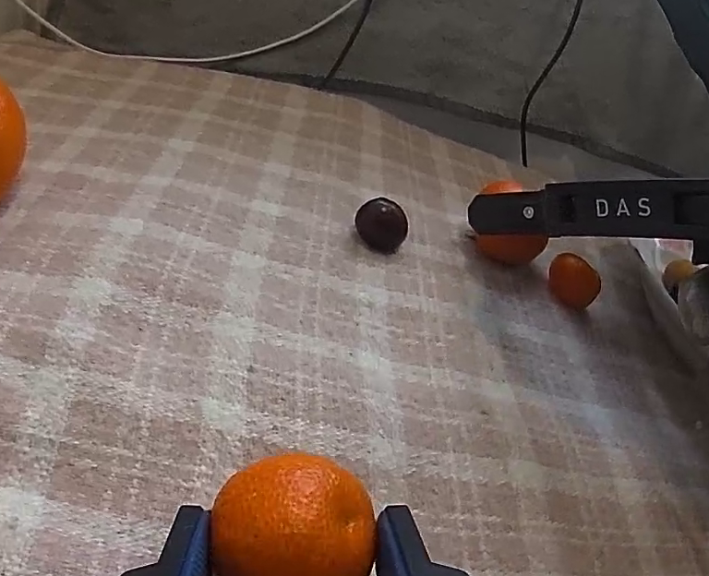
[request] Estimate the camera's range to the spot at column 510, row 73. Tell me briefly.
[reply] The spot at column 510, row 73 lies at roughly 39.0cm from the camera.
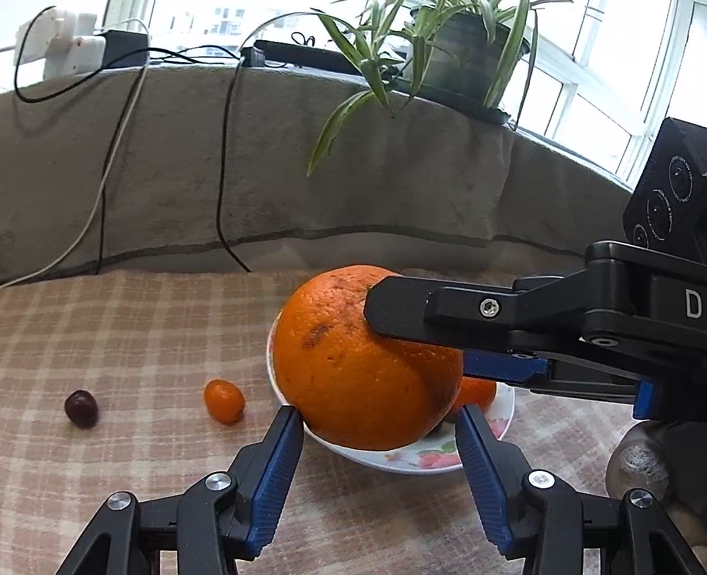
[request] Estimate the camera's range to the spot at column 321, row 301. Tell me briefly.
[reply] The spot at column 321, row 301 lies at roughly 11.4cm from the camera.
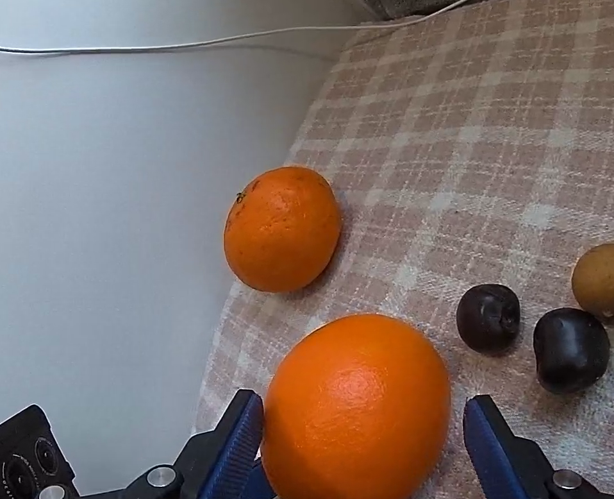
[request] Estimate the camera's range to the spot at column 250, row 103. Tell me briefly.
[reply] The spot at column 250, row 103 lies at roughly 28.9cm from the camera.
